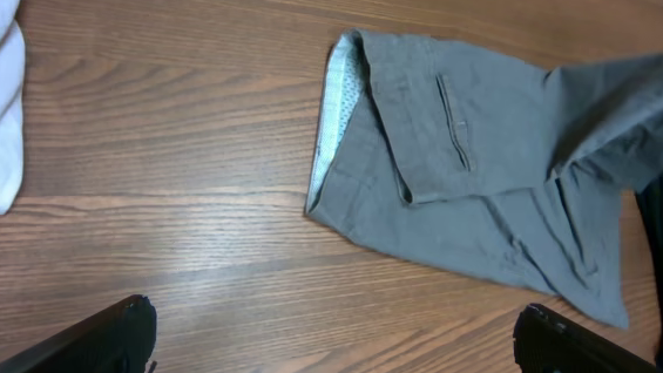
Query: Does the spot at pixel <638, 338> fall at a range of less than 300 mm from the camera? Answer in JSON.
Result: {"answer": false}
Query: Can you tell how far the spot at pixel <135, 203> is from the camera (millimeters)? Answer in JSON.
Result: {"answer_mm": 327}
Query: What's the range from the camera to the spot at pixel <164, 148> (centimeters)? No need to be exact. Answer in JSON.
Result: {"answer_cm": 35}
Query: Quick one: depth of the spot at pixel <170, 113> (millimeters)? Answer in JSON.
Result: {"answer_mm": 354}
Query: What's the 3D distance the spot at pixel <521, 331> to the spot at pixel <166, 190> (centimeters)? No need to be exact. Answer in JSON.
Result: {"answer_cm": 31}
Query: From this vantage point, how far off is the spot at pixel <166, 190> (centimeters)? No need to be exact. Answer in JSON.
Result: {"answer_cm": 34}
